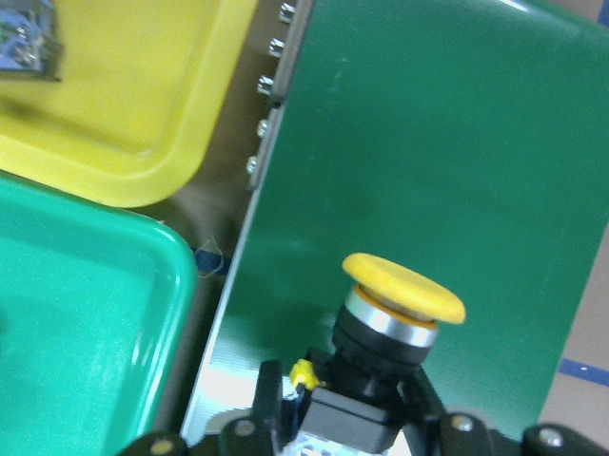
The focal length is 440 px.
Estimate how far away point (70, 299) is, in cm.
22.4
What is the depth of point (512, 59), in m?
0.177
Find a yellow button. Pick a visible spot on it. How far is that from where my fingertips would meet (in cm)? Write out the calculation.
Where the fingertips would meet: at (338, 387), depth ≈ 16.0 cm
Yellow button: at (390, 280), depth ≈ 13.1 cm
Forward = object depth - fingertip depth = 13.1 - 16.0 = -2.9 cm
Right of the fingertips ≈ 1.3 cm
Down from the fingertips ≈ -4.2 cm
Distance = √(forward² + right² + down²) = √((-2.9)² + 1.3² + (-4.2)²) = 5.3 cm
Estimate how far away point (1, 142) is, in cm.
18.6
